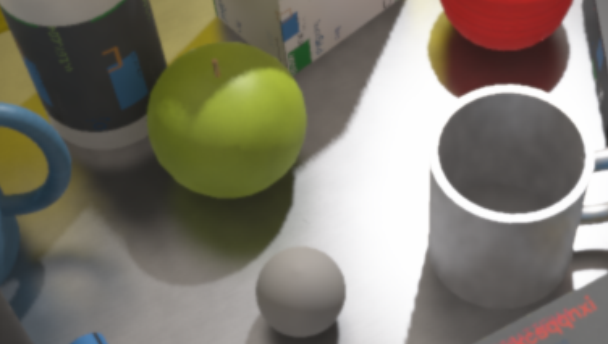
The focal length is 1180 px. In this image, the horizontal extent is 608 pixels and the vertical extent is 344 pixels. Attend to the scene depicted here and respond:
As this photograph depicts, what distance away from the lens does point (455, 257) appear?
20.14 inches

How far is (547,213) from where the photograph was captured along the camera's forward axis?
0.468 metres

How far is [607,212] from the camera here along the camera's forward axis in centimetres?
52.8

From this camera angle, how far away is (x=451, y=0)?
583 millimetres

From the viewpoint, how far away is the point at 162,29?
2.094 ft

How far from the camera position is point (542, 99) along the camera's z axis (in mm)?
501

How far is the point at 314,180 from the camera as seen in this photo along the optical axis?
57.9 cm

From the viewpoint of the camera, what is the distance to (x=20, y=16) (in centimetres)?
52.1

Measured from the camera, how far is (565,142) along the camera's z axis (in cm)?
51.0
